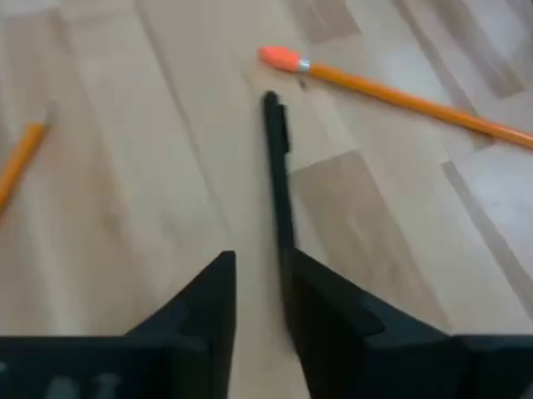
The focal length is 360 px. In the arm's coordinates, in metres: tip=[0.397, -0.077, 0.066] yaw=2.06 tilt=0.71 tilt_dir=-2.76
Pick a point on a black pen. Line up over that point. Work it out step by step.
Black pen: pixel (279, 176)
Going straight down, the gripper lands at: (234, 290)
Offset right in the image ~ 0.024 m
Offset up in the image ~ 0.058 m
Image right, in the arm's axes = (cos(yaw), sin(yaw)) = (cos(2.06), sin(2.06)) = (-0.470, 0.883)
Image up, in the arm's axes = (-sin(yaw), cos(yaw)) = (-0.883, -0.470)
Move = offset right * image right + offset up * image up = 0.024 * (-0.470, 0.883) + 0.058 * (-0.883, -0.470) = (-0.062, -0.006) m
New position = tip + move = (0.397, -0.077) + (-0.062, -0.006) = (0.335, -0.083) m
Length of the move = sqrt((-0.062)**2 + (-0.006)**2) = 0.062 m
Lined up to begin with (within 0.02 m)? 0.062 >= 0.02, so no
